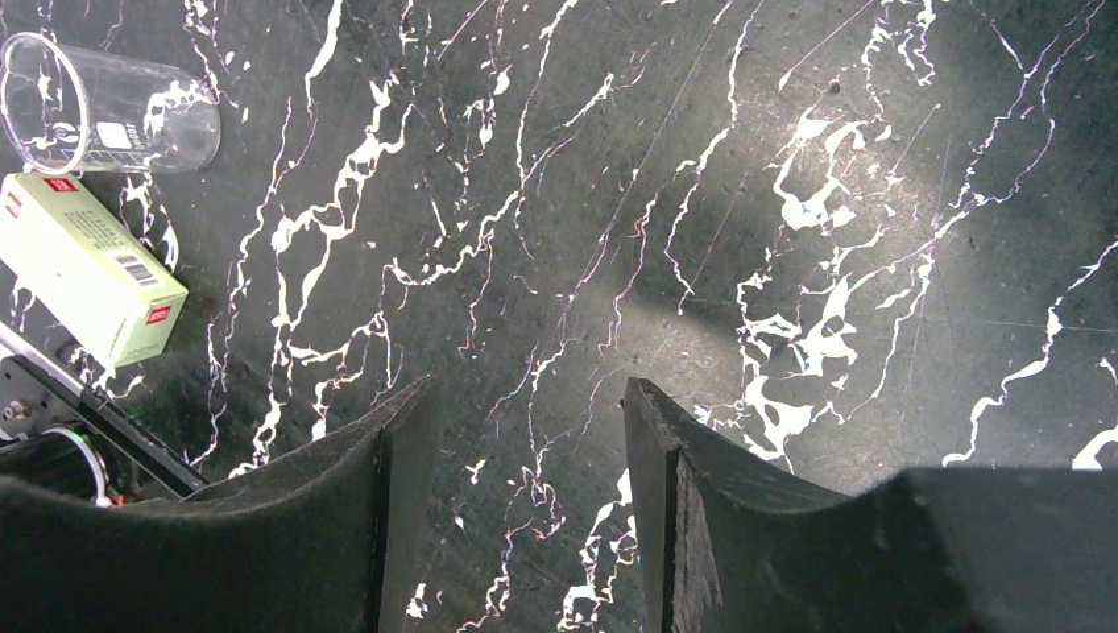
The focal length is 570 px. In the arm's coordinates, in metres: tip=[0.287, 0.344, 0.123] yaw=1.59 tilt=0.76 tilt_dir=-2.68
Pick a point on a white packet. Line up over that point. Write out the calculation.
White packet: pixel (86, 271)
Going straight down, the gripper lands at: (632, 317)
Offset right in the picture ~ -0.301 m
Offset up in the picture ~ 0.015 m
Picture right, in the arm's axes = (cos(yaw), sin(yaw)) = (cos(1.59), sin(1.59)) = (-0.019, 1.000)
Picture up, in the arm's axes = (-sin(yaw), cos(yaw)) = (-1.000, -0.019)
Move = offset right * picture right + offset up * picture up = -0.301 * (-0.019, 1.000) + 0.015 * (-1.000, -0.019) = (-0.009, -0.301) m
New position = tip + move = (0.287, 0.344) + (-0.009, -0.301) = (0.278, 0.043) m
Length of the move = sqrt((-0.009)**2 + (-0.301)**2) = 0.301 m
Lined up to begin with (within 0.02 m)? 0.301 >= 0.02, so no
